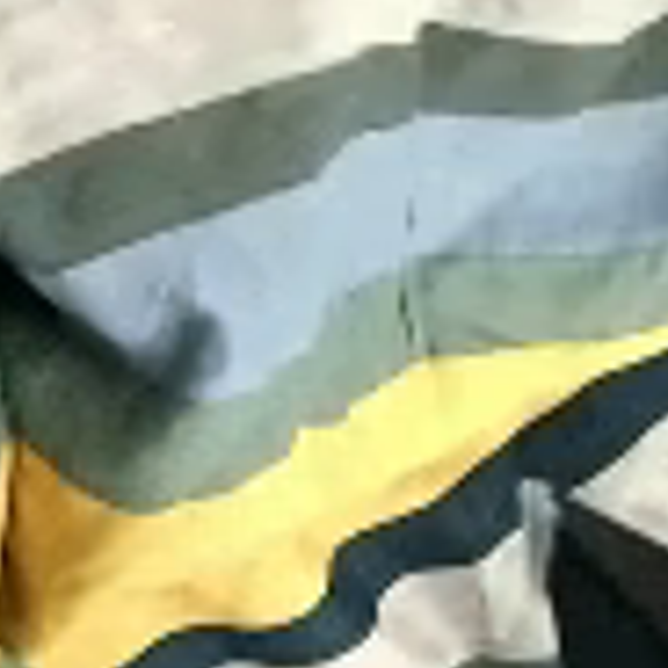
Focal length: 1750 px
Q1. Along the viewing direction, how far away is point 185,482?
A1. 9.4 inches

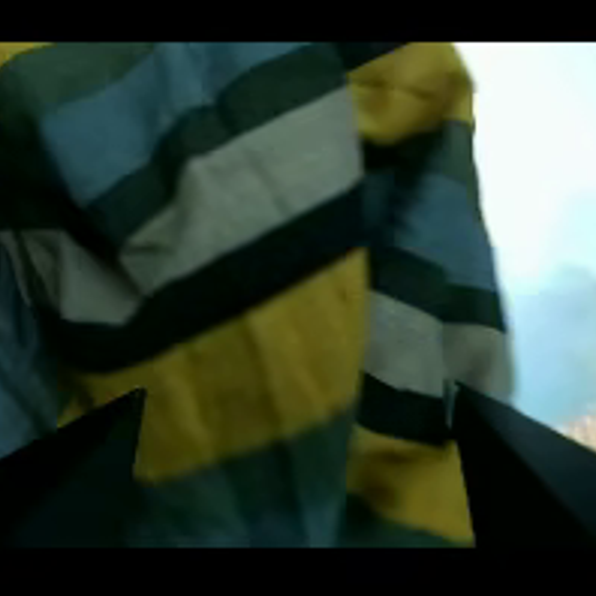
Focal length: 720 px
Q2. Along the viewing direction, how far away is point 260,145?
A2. 7.4 inches

